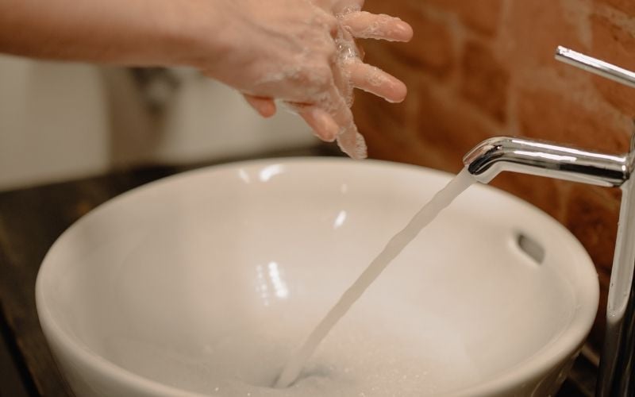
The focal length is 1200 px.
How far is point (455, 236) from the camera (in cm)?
96.3
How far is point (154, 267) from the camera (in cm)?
95.7
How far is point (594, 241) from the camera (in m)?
0.951
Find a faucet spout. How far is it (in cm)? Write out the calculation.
Location: (545, 162)
Endpoints: (466, 156), (629, 170)
Apparent size = √((629 − 466)² + (170 − 156)²) = 164 px
True size ≈ 10.5 cm
Depth = focal length × true size ÷ apparent size = 1200 × 10.5 ÷ 164 = 76.8 cm
